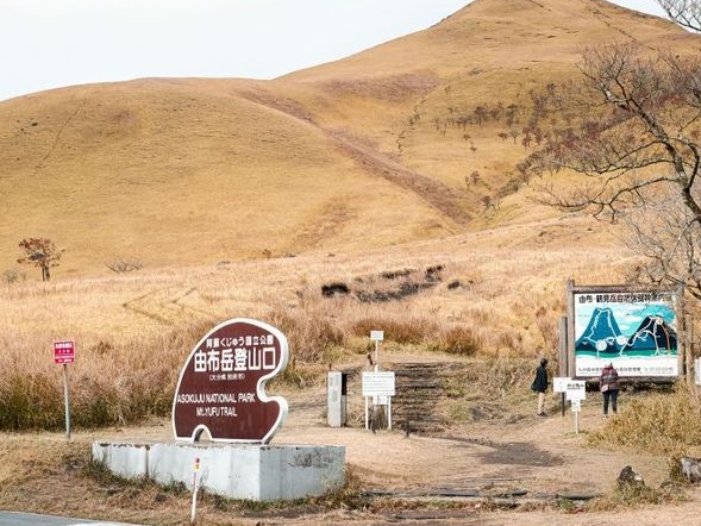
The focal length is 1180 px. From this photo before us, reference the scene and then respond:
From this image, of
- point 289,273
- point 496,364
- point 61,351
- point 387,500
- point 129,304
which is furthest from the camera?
point 289,273

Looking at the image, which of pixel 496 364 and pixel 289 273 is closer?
pixel 496 364

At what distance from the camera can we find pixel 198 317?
138 ft

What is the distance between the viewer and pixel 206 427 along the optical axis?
17639 mm

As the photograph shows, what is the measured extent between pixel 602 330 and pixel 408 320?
405 inches

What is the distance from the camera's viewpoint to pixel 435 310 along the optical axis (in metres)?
43.0

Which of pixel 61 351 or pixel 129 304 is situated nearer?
pixel 61 351

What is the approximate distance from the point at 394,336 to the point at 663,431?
15.5 metres

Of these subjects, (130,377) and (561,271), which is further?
(561,271)

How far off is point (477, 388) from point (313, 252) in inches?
1862

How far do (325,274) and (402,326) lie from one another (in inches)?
605

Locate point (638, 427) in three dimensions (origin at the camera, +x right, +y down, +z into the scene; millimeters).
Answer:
(5551, 3177, 22673)

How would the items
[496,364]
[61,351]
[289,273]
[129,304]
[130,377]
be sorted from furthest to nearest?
[289,273], [129,304], [496,364], [130,377], [61,351]

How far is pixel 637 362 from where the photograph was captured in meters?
28.6

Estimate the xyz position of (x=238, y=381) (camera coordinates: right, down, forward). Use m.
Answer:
(-1.64, 1.74, 17.25)

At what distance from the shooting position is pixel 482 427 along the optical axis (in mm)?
27800

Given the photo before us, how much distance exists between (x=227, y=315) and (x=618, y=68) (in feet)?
86.9

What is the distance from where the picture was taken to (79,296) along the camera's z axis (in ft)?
155

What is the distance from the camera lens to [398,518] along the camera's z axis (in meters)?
14.7

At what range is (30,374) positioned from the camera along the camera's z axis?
2574 cm

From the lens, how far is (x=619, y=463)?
19.9 metres

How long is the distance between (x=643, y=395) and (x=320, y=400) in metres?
8.04

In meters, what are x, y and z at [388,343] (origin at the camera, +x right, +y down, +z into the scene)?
(1.18, 2.49, 36.49)
